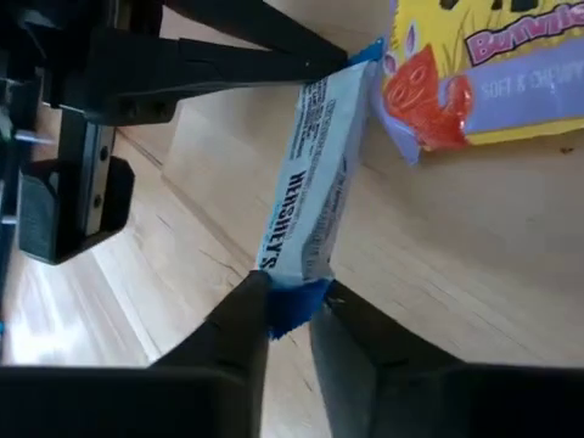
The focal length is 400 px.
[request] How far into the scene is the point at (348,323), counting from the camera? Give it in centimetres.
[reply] That's 7.4 cm.
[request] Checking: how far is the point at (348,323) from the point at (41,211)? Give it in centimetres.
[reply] ~12.3 cm
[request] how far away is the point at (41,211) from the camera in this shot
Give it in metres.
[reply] 0.138 m, roughly.
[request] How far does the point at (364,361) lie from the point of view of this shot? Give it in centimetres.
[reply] The camera is 6.6 cm from the point at (364,361).
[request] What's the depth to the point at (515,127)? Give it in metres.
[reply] Looks like 0.079 m.
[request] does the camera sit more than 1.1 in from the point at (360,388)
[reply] yes
